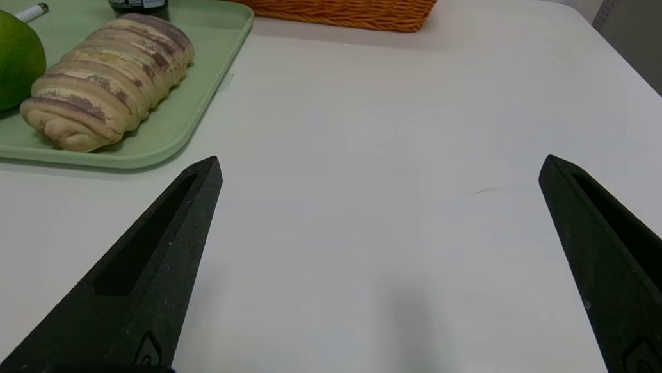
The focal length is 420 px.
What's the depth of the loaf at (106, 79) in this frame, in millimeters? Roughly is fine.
267 mm

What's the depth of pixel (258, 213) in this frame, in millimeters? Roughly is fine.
248 mm

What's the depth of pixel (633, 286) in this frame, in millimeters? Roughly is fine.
75 mm

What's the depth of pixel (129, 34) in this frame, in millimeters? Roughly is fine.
308 mm

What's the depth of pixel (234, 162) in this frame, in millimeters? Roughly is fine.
279 mm

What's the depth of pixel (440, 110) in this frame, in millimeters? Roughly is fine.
342 mm

